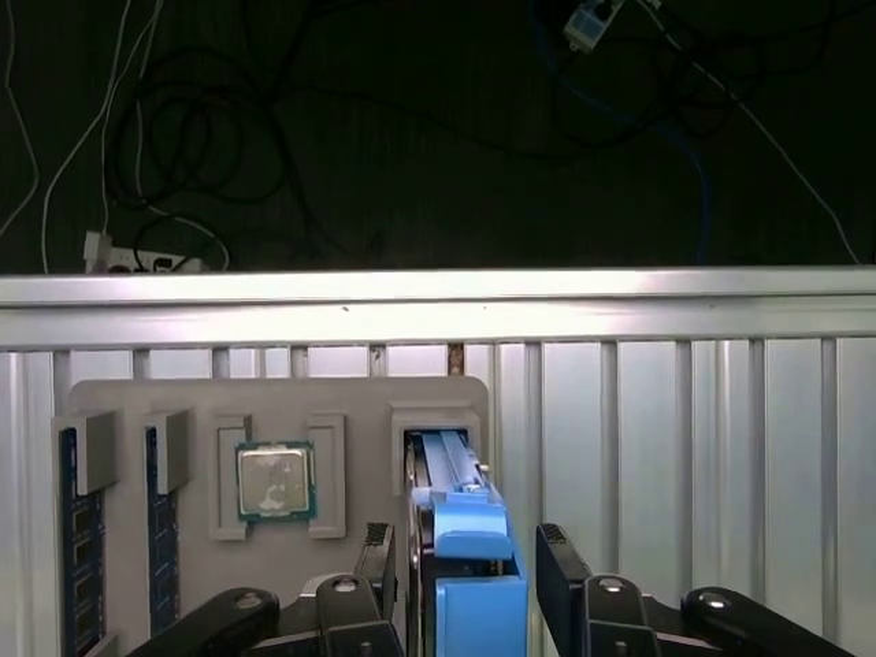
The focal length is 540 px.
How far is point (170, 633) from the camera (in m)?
0.091
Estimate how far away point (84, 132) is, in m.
1.097
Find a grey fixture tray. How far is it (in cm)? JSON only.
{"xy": [364, 411], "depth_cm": 26.9}
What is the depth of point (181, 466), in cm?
25.4
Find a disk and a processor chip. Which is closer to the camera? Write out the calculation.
Disk: pixel (474, 604), depth ≈ 11.9 cm
Processor chip: pixel (275, 481), depth ≈ 25.5 cm
Comparison: 11.9 < 25.5
Closer: disk
